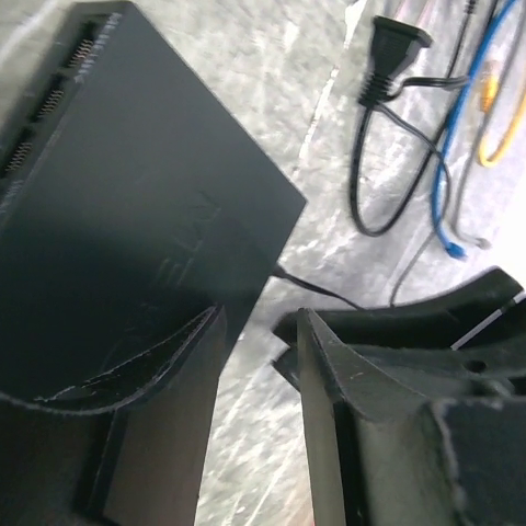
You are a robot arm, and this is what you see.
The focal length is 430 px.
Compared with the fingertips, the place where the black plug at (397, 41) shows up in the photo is higher.
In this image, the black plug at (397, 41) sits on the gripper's right.
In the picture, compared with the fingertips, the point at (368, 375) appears lower.
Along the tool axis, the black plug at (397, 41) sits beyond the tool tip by 13.6 centimeters.
